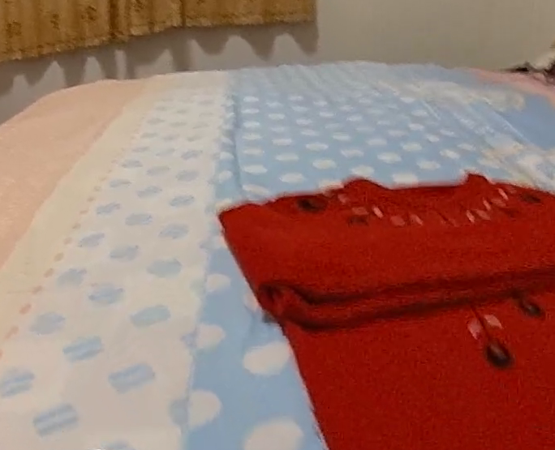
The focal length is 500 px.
<question>I'd like to know the distance between point 363,49 and point 213,206. I need it in inches. Tell me briefly.</question>
<answer>It's about 78.5 inches.</answer>
<question>Check if point 363,49 is closer to camera than point 12,132.</question>
<answer>No</answer>
<question>What distance separates point 213,206 from the camera? I need it in inches. Tell me briefly.</question>
<answer>21.3 inches.</answer>
<question>Which has the larger depth value, point 222,324 or point 257,435? Tell me briefly.</question>
<answer>Point 222,324 is deeper.</answer>
<question>How distant is point 230,418 from point 12,132? I need it in inches. Tell me briefly.</question>
<answer>They're about 38.3 inches apart.</answer>
